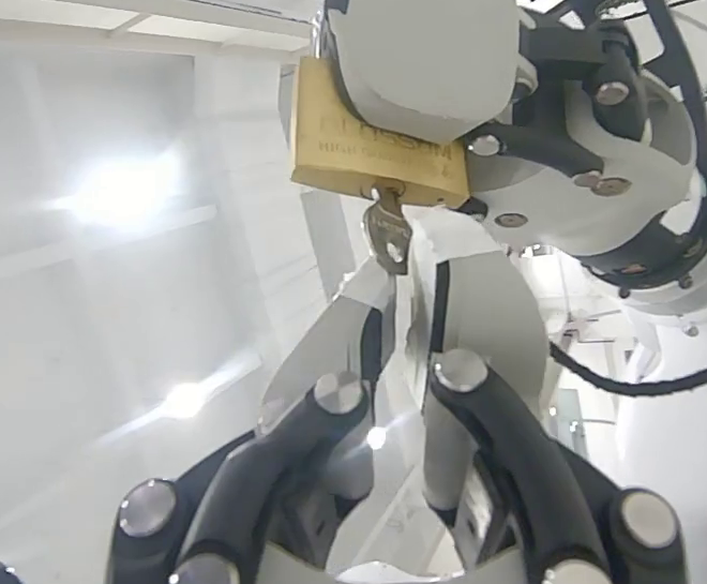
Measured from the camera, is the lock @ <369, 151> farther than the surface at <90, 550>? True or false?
false

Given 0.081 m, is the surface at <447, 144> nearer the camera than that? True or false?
false

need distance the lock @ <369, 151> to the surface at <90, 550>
Looks like 3526 mm.

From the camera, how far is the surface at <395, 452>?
About 5340 mm.

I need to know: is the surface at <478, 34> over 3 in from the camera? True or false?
true

